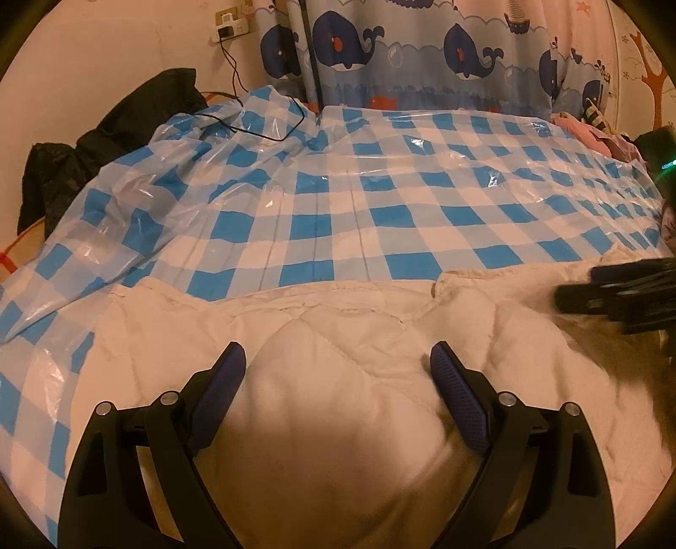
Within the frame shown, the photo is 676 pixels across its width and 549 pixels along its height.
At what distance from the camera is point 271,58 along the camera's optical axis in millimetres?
615

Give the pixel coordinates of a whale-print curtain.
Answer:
[422, 50]

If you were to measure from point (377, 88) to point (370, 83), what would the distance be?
27mm

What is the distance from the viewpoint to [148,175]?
11.51 inches

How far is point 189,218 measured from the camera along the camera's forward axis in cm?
32.9

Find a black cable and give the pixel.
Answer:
(235, 73)

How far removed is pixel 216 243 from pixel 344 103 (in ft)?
2.25

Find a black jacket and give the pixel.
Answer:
[113, 139]

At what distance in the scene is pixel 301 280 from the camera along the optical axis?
0.26m

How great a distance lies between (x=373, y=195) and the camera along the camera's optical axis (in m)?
0.39

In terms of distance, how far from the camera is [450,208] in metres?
0.34

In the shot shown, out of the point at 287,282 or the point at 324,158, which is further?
the point at 324,158

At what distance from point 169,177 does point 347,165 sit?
312 mm

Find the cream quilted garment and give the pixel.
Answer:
(338, 422)

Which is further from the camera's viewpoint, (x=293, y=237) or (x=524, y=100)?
(x=524, y=100)

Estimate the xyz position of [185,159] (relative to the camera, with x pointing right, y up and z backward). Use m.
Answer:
(-0.253, 0.195, -0.354)

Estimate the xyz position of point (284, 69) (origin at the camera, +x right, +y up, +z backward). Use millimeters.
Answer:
(-172, 682, -654)

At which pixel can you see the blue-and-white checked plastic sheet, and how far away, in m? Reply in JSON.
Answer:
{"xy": [380, 202], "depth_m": 0.369}

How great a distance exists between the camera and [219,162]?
40.6 centimetres

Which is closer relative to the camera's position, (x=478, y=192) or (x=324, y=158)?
(x=478, y=192)

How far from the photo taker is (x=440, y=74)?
0.64 m

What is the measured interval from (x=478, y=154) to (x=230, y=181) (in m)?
0.50
